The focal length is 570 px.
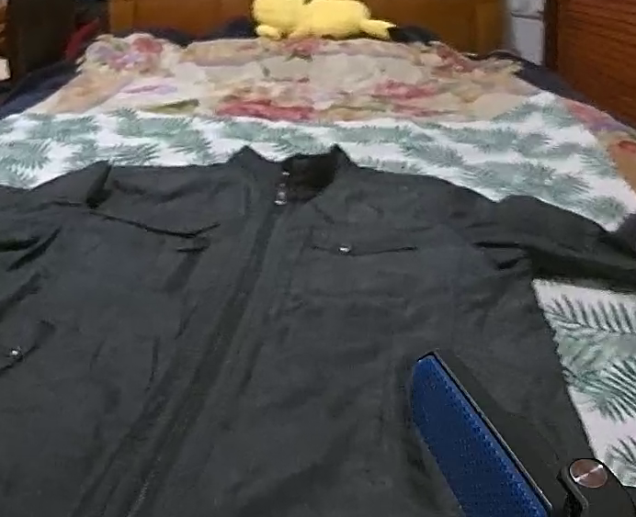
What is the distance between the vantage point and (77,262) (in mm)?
524

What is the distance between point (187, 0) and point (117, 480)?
1938 millimetres

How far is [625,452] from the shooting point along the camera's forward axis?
12.88 inches

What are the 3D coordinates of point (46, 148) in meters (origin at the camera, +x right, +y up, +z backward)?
(-0.462, 0.186, -0.873)

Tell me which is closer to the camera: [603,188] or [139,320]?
[139,320]

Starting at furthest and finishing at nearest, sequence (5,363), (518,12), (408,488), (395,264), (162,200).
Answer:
(518,12), (162,200), (395,264), (5,363), (408,488)

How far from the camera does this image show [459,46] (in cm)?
191.7

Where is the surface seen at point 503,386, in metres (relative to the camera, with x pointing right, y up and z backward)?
(0.137, -0.093, -0.390)

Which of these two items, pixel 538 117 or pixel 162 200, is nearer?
pixel 162 200

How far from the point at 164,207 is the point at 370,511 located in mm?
491

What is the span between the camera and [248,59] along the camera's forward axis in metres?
1.611

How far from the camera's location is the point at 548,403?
1.200 ft

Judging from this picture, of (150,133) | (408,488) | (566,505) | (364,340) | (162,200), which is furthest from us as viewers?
(150,133)

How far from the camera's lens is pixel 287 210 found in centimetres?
67.9

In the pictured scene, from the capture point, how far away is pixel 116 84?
1407mm

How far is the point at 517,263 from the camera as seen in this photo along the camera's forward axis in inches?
21.23

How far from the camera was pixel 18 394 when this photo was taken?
345 millimetres

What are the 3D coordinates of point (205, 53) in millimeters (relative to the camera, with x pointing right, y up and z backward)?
(-334, 631, -1633)

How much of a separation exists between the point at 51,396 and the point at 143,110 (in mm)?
903

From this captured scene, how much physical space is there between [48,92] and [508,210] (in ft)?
3.973

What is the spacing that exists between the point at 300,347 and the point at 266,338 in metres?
0.031

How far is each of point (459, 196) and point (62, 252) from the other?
18.39 inches

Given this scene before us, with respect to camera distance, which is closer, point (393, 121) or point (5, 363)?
point (5, 363)
